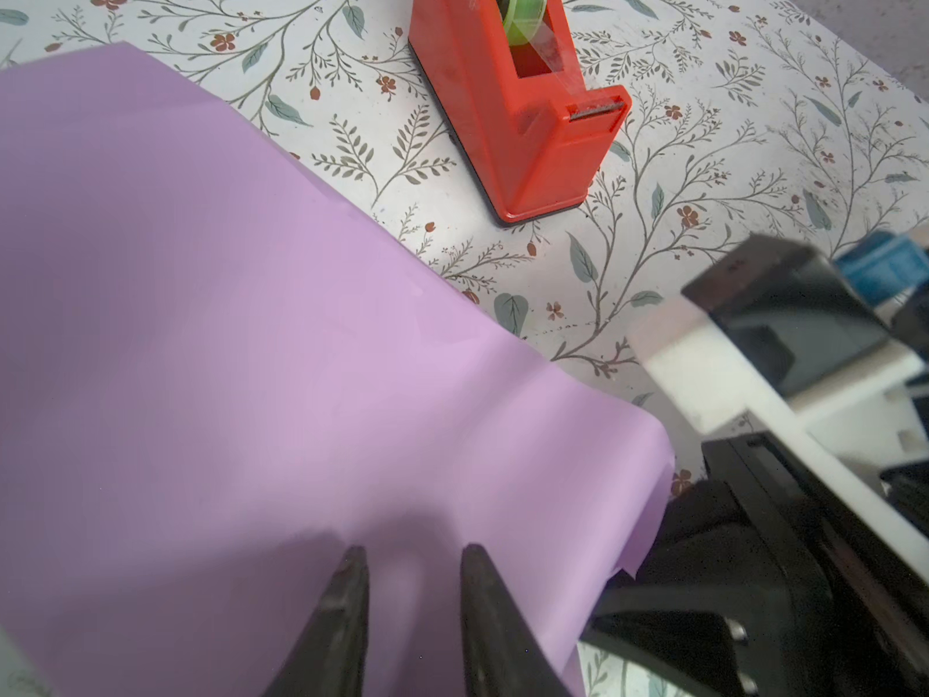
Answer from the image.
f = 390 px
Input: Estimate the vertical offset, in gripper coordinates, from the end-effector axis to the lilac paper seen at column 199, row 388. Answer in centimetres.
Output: 3.2 cm up.
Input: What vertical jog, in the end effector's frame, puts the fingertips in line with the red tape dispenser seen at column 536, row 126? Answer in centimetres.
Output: 9.1 cm up.
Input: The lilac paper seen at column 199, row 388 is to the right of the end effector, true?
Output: No.
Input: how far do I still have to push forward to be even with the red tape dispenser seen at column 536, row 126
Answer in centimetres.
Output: Approximately 15.0 cm.
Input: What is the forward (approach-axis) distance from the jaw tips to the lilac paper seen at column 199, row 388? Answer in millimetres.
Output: Approximately 25 mm.
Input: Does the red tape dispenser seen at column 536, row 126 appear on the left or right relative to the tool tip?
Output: Right.
